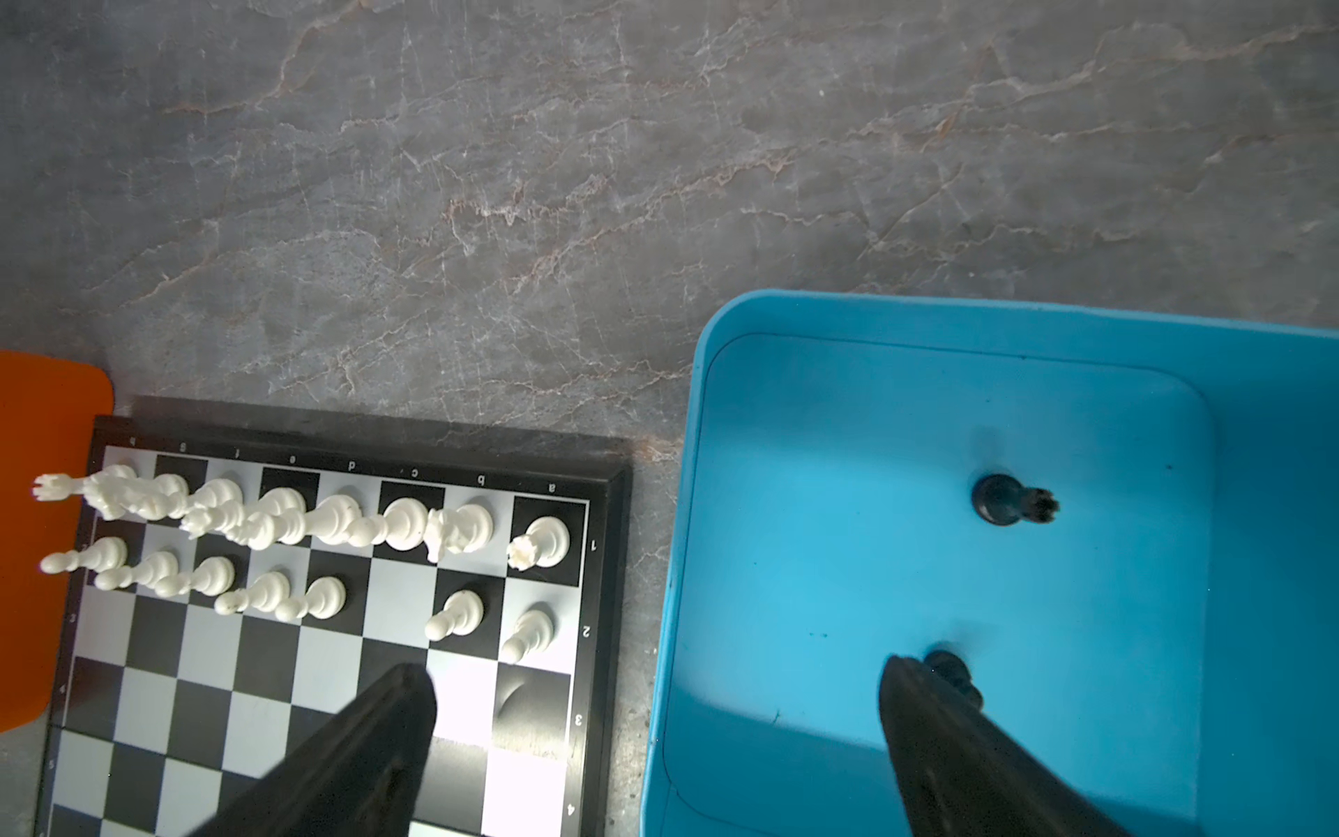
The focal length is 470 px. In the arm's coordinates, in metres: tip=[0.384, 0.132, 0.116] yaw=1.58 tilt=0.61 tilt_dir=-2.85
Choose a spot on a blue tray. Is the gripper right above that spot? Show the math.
Blue tray: at (1141, 626)
Where the gripper would land: (679, 613)
Error right in the image ≈ 0.158 m
Error up in the image ≈ -0.012 m
Image right, in the arm's axes = (cos(yaw), sin(yaw)) = (cos(1.58), sin(1.58)) = (-0.009, 1.000)
Image up, in the arm's axes = (-sin(yaw), cos(yaw)) = (-1.000, -0.009)
Move = error right * image right + error up * image up = 0.158 * (-0.009, 1.000) + (-0.012) * (-1.000, -0.009) = (0.011, 0.158) m
Goal = tip + move = (0.384, 0.132) + (0.011, 0.158) = (0.395, 0.290) m
Length of the move = sqrt(0.011^2 + 0.158^2) = 0.158 m
Lined up (within 0.02 m)? 0.158 >= 0.02, so no
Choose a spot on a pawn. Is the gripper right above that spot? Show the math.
Pawn: at (457, 620)
Where the gripper would land: (679, 613)
Error right in the image ≈ -0.090 m
Error up in the image ≈ -0.014 m
Image right, in the arm's axes = (cos(yaw), sin(yaw)) = (cos(1.58), sin(1.58)) = (-0.009, 1.000)
Image up, in the arm's axes = (-sin(yaw), cos(yaw)) = (-1.000, -0.009)
Move = error right * image right + error up * image up = -0.090 * (-0.009, 1.000) + (-0.014) * (-1.000, -0.009) = (0.015, -0.090) m
Goal = tip + move = (0.384, 0.132) + (0.015, -0.090) = (0.399, 0.042) m
Length of the move = sqrt(0.015^2 + (-0.090)^2) = 0.091 m
Lined up (within 0.02 m)? 0.091 >= 0.02, so no
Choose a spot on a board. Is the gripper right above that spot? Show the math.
Board: at (188, 692)
Where the gripper would land: (679, 613)
Error right in the image ≈ -0.231 m
Error up in the image ≈ -0.053 m
Image right, in the arm's axes = (cos(yaw), sin(yaw)) = (cos(1.58), sin(1.58)) = (-0.009, 1.000)
Image up, in the arm's axes = (-sin(yaw), cos(yaw)) = (-1.000, -0.009)
Move = error right * image right + error up * image up = -0.231 * (-0.009, 1.000) + (-0.053) * (-1.000, -0.009) = (0.055, -0.231) m
Goal = tip + move = (0.384, 0.132) + (0.055, -0.231) = (0.439, -0.099) m
Length of the move = sqrt(0.055^2 + (-0.231)^2) = 0.237 m
Lined up (within 0.02 m)? 0.237 >= 0.02, so no
